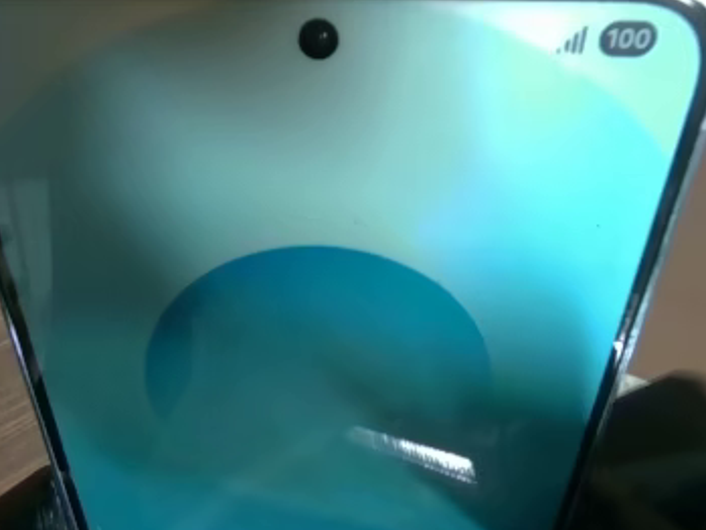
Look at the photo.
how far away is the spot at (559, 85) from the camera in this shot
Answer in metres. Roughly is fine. 0.06 m
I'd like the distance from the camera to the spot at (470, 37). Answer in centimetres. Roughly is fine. 6 cm
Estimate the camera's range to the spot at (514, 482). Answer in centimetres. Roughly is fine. 8 cm
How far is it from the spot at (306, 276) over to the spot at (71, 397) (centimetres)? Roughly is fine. 3 cm
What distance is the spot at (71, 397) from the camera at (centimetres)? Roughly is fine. 8 cm
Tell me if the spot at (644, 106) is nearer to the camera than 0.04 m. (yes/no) no
